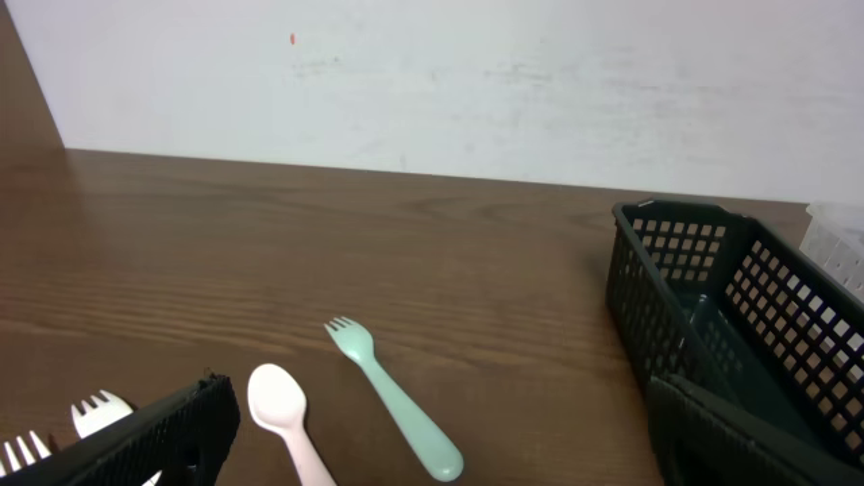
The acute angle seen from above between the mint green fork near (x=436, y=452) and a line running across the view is 54 degrees.
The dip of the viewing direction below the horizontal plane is 32 degrees.
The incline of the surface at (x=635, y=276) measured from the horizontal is 81 degrees.
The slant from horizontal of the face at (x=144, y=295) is 0 degrees.
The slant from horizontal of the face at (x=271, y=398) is 4 degrees.
